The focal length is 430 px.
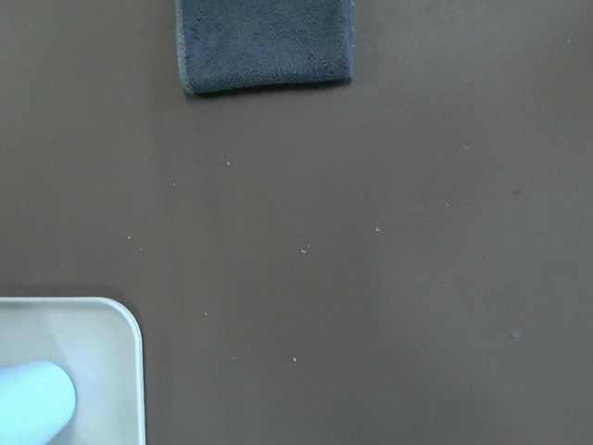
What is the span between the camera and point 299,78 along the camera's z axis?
0.965 ft

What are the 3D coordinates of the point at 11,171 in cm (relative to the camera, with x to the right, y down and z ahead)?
(-23.0, -4.0, 34.4)

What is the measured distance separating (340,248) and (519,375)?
143mm

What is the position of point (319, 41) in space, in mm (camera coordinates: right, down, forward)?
(15, -122, 291)

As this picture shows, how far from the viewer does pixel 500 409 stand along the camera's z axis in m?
0.282

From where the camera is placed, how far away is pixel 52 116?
33.7 centimetres

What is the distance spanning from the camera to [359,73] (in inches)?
11.70

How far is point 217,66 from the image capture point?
0.300 m

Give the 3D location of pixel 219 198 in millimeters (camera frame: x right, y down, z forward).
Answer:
(-58, -16, 314)

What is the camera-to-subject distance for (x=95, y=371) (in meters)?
0.330

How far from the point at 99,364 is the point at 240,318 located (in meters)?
0.119

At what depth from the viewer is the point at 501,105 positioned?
0.925 ft

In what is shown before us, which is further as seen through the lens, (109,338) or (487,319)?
(109,338)

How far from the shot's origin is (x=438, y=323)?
0.289 m

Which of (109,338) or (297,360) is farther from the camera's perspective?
(109,338)

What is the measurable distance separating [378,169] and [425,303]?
97mm

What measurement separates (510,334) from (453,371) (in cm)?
4.4

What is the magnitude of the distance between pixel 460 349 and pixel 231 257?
0.558 feet

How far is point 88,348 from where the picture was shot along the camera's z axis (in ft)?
1.085

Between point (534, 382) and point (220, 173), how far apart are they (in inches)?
10.05
